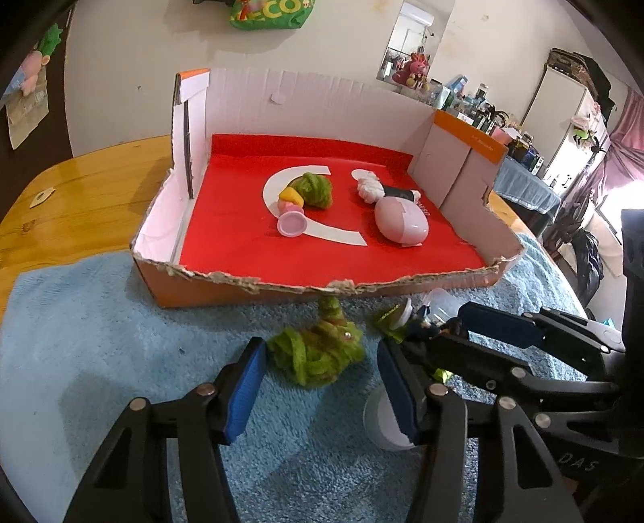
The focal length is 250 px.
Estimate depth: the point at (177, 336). about 11.5 centimetres
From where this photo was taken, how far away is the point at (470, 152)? about 20.7 centimetres
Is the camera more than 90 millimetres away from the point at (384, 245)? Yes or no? yes
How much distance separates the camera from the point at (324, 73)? about 91.7 centimetres
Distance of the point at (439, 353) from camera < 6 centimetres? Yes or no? no
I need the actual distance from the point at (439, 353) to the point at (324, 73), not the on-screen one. about 133.4 centimetres
